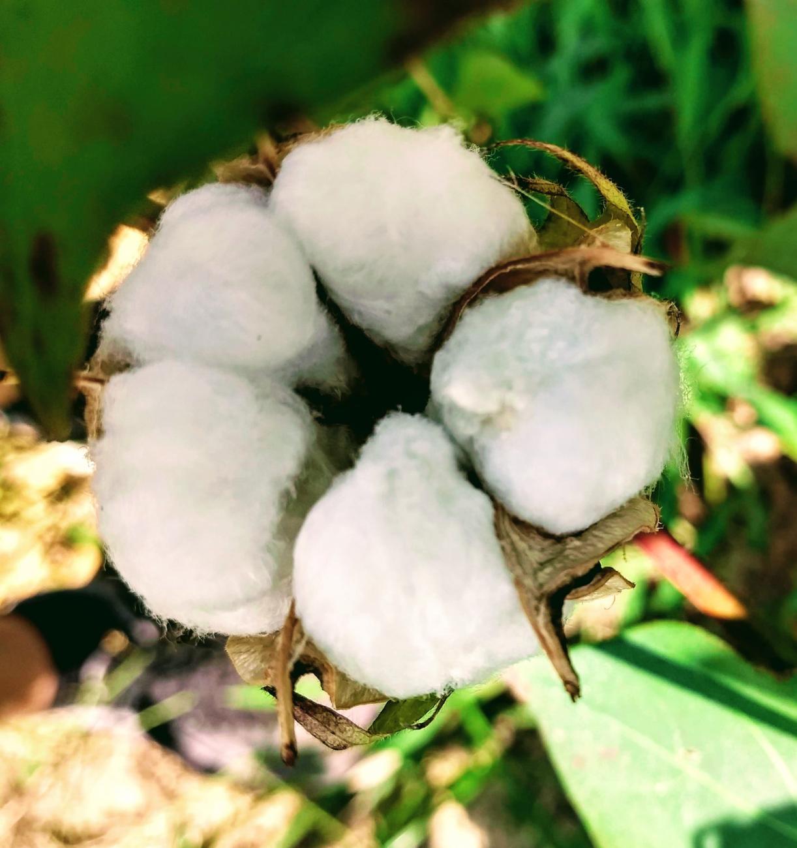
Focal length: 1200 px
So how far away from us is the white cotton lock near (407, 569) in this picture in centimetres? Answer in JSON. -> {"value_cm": 13.4}
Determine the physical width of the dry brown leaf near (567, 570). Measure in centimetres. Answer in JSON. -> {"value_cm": 1.5}
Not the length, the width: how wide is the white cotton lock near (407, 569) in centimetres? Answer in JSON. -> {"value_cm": 2.4}
